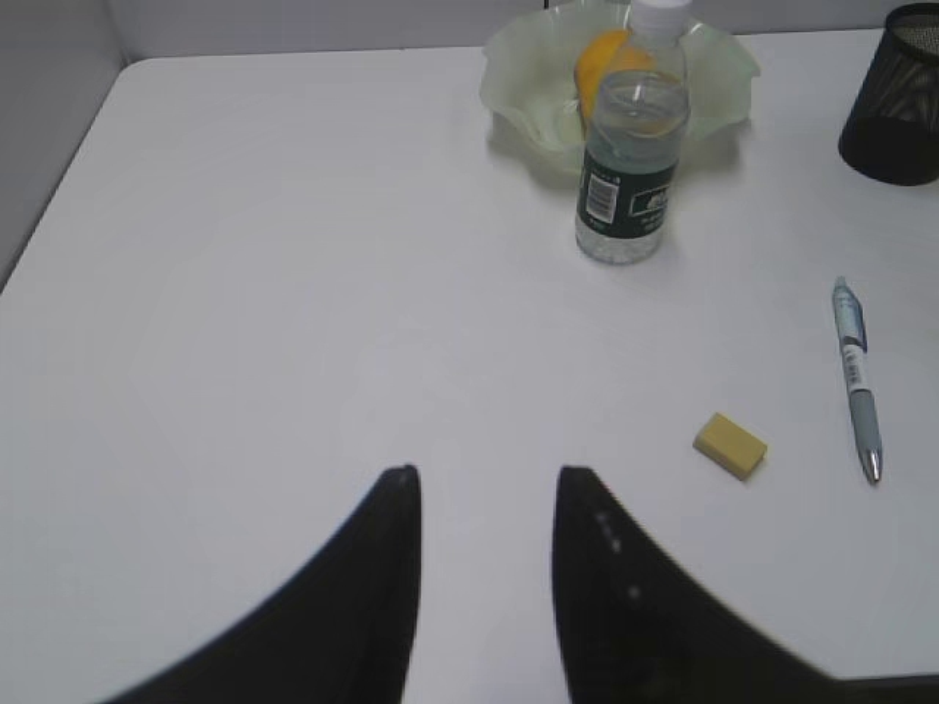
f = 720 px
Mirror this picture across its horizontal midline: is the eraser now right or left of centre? right
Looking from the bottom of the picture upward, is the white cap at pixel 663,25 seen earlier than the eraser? no
